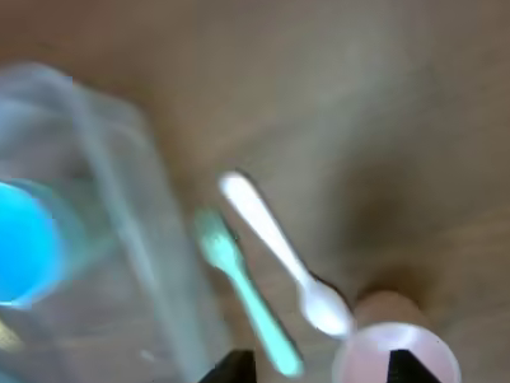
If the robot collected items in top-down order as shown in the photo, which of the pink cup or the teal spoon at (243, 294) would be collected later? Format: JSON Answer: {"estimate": "the pink cup"}
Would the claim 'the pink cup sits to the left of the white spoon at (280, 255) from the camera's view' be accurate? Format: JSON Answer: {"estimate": "no"}
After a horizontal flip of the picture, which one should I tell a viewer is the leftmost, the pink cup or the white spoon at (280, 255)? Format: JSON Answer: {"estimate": "the pink cup"}
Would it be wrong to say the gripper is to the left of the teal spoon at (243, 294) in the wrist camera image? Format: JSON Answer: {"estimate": "yes"}
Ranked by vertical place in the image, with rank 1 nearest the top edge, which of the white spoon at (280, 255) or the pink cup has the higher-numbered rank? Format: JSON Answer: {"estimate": "the pink cup"}
